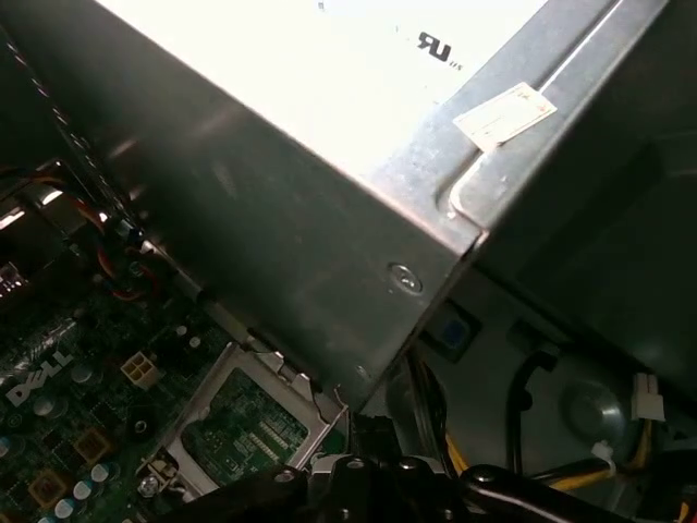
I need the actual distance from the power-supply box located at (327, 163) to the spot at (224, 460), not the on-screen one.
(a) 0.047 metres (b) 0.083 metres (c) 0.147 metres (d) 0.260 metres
c
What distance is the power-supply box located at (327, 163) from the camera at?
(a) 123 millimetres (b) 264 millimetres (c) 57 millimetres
c
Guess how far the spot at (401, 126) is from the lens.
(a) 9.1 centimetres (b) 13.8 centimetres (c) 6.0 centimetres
c
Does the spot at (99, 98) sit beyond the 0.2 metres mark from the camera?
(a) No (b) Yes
a
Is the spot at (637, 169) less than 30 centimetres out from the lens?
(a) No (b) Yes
b
